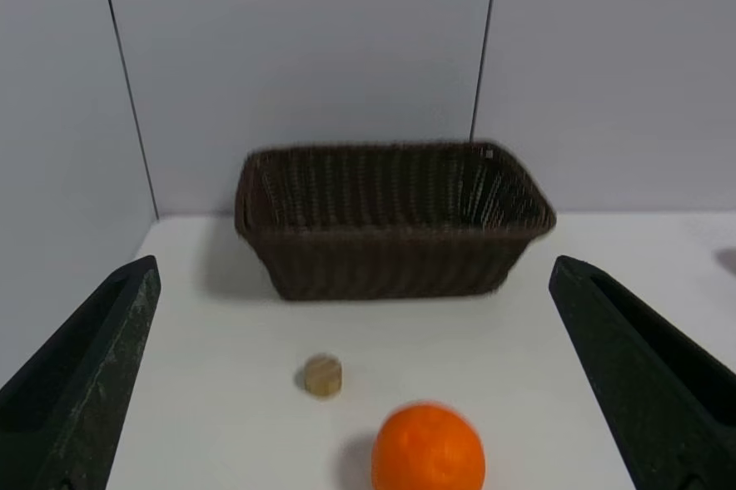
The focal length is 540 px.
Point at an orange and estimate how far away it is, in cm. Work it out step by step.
Position in the image: (427, 465)
Edges: (371, 467), (485, 467)
Size in the image = 485 - 371 = 114 px
Actual size ≈ 7.0 cm
Distance = focal length × actual size / size in the image = 540 × 7.0 / 114 = 33.2 cm
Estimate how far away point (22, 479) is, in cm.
6.6
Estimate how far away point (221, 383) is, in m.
0.473
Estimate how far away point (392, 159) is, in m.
0.622
